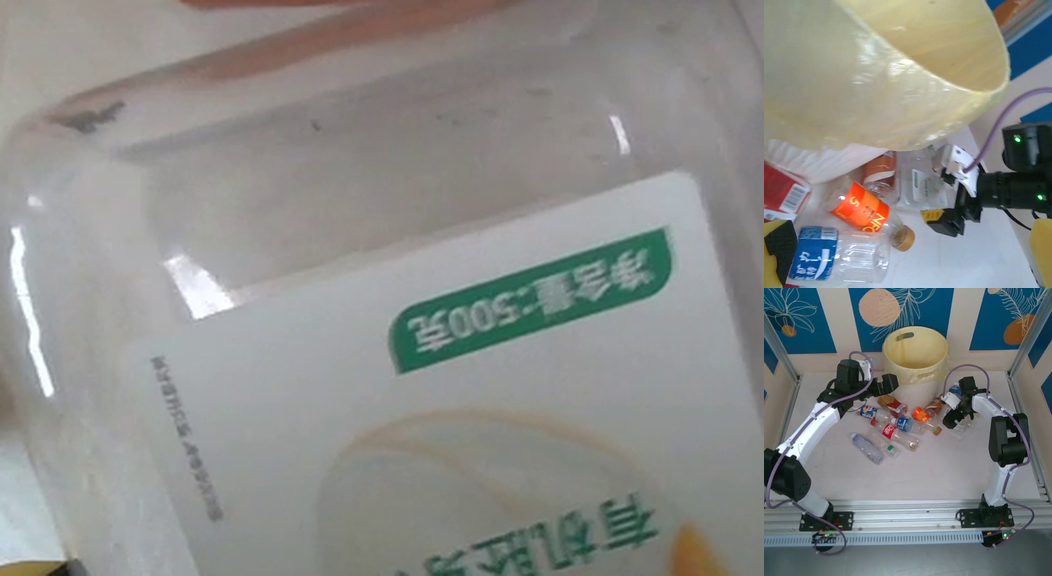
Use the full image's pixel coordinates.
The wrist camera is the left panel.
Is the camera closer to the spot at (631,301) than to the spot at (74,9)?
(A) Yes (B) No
(A)
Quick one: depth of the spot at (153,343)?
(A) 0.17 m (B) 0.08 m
(B)
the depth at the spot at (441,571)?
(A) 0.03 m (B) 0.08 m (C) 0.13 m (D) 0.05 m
(B)
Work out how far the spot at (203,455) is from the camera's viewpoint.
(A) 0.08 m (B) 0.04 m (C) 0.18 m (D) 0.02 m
(A)
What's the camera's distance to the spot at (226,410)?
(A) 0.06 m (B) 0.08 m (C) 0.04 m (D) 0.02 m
(B)
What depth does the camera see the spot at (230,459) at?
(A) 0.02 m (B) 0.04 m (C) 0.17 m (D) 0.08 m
(D)
